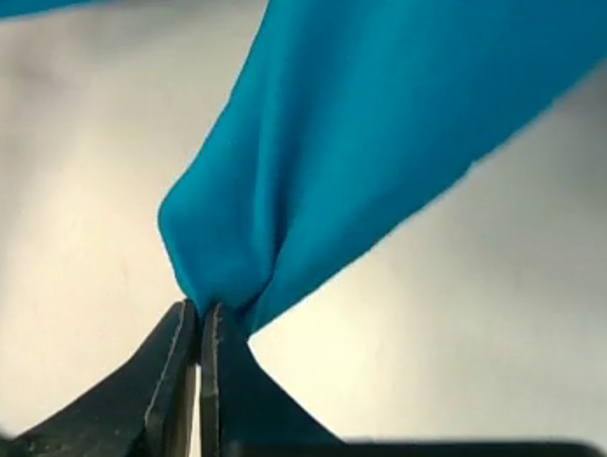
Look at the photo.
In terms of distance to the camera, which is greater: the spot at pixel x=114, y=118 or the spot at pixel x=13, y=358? The spot at pixel x=13, y=358, I'd say.
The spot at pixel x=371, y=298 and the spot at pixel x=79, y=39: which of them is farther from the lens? Probably the spot at pixel x=79, y=39.
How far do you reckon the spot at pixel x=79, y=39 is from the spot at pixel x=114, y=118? About 0.097 meters, straight-line.
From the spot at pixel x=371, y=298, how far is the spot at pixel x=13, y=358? They're about 0.408 meters apart.
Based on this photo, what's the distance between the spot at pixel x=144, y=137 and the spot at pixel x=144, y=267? About 0.092 meters apart.
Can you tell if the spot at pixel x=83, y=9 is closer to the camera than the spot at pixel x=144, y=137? No.
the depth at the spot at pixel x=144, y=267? The camera is 0.471 meters from the spot at pixel x=144, y=267.
